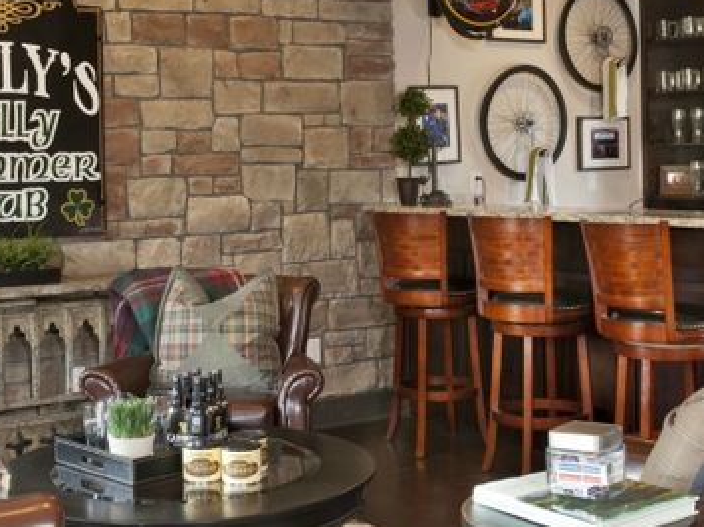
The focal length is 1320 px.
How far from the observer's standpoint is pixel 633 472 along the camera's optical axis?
10.1 ft

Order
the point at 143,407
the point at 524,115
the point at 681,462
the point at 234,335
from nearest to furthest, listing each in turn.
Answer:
the point at 681,462 < the point at 143,407 < the point at 234,335 < the point at 524,115

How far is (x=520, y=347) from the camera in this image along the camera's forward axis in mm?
6455

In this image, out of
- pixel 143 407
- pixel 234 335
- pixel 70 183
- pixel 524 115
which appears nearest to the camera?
pixel 143 407

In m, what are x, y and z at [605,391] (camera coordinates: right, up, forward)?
(1.15, -0.58, 5.86)

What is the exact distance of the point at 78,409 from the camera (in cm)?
613

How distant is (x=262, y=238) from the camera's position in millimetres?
6817

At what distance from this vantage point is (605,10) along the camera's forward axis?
26.2 feet

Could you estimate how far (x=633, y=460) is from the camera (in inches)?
124

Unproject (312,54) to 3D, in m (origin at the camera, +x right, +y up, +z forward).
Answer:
(-0.20, 1.09, 6.93)

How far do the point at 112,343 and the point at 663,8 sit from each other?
441 cm

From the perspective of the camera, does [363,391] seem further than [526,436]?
Yes

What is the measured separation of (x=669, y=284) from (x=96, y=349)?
2662mm

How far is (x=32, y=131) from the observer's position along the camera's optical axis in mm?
6171

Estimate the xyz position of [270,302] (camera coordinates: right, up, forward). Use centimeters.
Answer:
(-31, -15, 509)

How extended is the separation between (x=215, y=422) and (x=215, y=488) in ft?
0.85

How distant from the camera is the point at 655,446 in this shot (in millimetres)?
2887

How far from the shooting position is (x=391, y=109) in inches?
284

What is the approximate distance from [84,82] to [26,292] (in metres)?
1.11

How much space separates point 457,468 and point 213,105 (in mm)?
2229

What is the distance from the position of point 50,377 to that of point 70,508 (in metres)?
2.90

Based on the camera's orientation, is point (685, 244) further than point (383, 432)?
No

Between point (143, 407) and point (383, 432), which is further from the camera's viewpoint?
point (383, 432)
